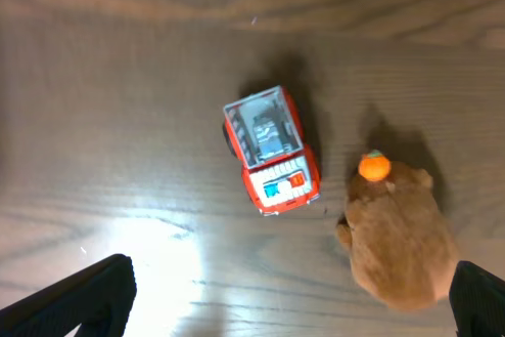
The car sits 136 millimeters from the gripper's fingertips.
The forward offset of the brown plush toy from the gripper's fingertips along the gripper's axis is 122 millimeters.
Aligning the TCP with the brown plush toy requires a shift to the right.
